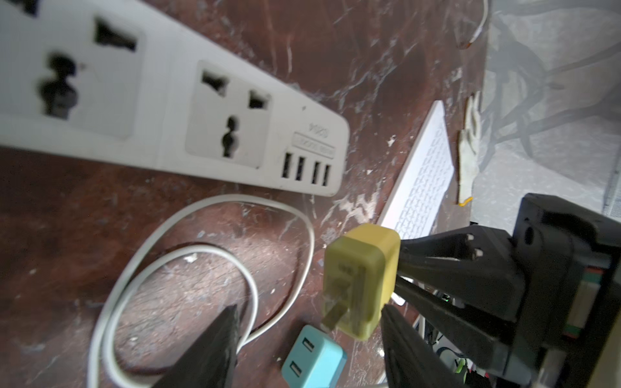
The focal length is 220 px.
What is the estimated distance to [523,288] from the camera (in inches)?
3.72

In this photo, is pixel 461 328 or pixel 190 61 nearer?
pixel 190 61

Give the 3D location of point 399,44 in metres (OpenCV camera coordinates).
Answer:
(0.094, -0.145, 0.226)

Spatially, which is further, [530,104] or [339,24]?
[530,104]

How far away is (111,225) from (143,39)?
0.072 metres

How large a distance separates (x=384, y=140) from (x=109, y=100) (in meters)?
0.222

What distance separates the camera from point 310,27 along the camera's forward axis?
14.9 cm

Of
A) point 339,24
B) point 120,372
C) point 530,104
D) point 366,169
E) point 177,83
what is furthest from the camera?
point 530,104

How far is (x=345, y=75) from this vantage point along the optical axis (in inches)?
7.07

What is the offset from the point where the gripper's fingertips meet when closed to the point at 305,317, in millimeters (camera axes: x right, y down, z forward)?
(-3, 51, 93)

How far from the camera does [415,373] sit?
6.4 centimetres

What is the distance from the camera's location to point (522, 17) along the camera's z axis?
470mm

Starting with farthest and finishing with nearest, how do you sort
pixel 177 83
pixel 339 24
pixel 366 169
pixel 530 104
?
pixel 530 104
pixel 366 169
pixel 339 24
pixel 177 83

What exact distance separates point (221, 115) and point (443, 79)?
35.1cm

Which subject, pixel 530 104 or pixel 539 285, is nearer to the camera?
pixel 539 285

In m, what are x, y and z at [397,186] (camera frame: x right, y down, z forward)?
(0.106, -0.007, 0.261)

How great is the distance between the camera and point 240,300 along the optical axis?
0.467ft

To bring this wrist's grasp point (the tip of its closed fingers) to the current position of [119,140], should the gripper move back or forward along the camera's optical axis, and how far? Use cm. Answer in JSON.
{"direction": "back", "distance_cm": 2.6}

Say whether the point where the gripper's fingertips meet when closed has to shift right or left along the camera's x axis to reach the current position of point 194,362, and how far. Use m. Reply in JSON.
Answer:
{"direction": "left", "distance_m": 0.034}

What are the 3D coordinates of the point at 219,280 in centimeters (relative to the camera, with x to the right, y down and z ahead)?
(-5.4, 4.9, 13.1)

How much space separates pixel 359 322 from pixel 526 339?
2.94 inches

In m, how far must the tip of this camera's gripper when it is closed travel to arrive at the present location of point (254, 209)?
0.070

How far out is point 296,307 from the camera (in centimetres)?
17.9

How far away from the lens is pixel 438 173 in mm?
349

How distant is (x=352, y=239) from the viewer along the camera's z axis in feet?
0.361

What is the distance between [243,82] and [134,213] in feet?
0.243

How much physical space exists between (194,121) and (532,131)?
717 millimetres
